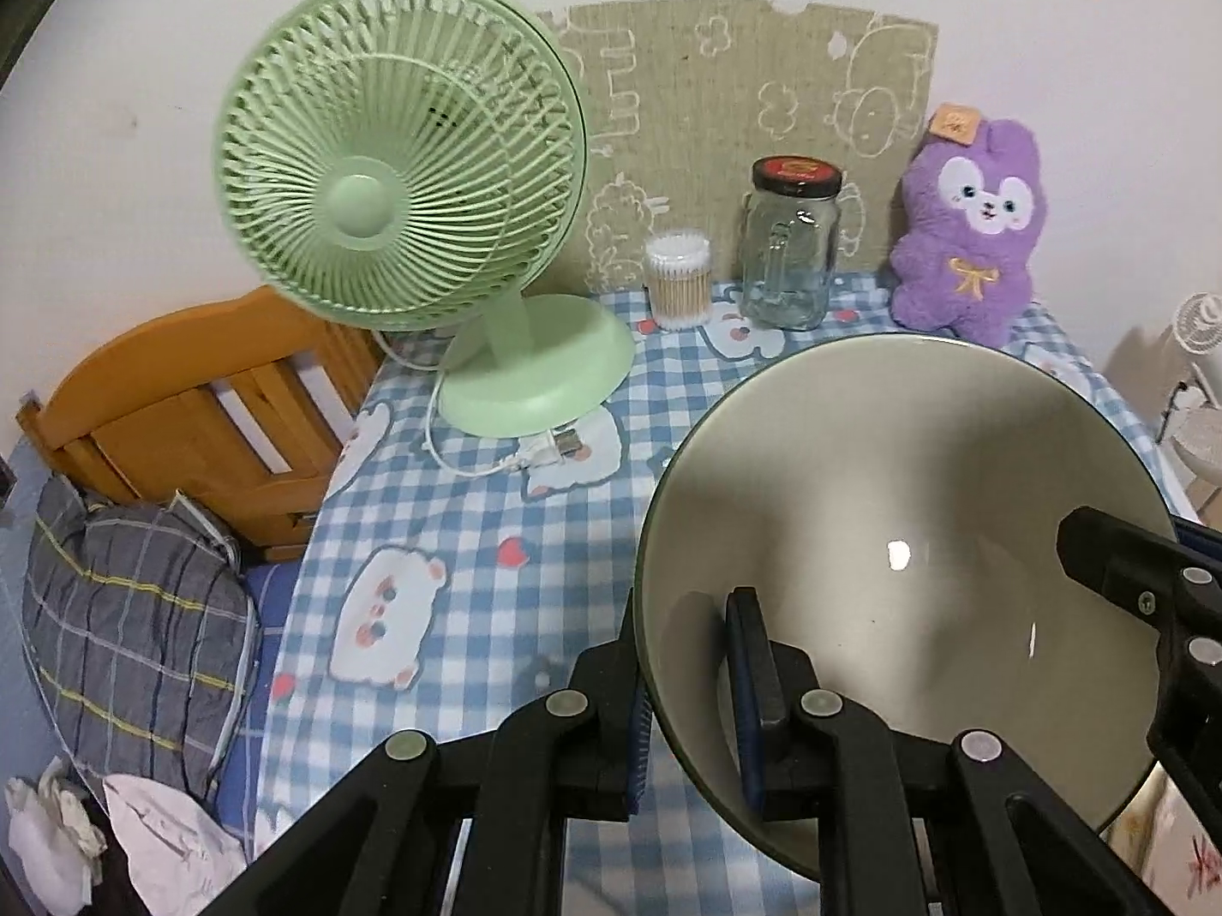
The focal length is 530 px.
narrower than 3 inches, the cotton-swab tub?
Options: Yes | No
Yes

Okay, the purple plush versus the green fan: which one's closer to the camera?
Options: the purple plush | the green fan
the green fan

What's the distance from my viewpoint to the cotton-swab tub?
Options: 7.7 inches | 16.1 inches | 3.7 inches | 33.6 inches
16.1 inches

